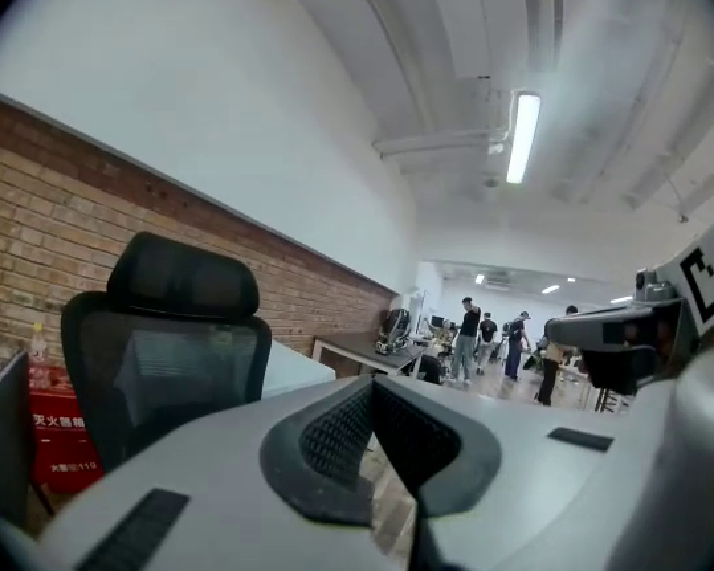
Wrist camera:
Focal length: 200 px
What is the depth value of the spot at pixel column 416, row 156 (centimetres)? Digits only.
211.3

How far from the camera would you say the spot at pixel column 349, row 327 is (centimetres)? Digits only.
213.7

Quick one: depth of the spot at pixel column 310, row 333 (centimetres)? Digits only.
162.9

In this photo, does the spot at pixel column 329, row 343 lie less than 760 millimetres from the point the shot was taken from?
no

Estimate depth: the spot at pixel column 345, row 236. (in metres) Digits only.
1.617

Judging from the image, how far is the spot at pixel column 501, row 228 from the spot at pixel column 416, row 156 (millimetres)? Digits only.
1672

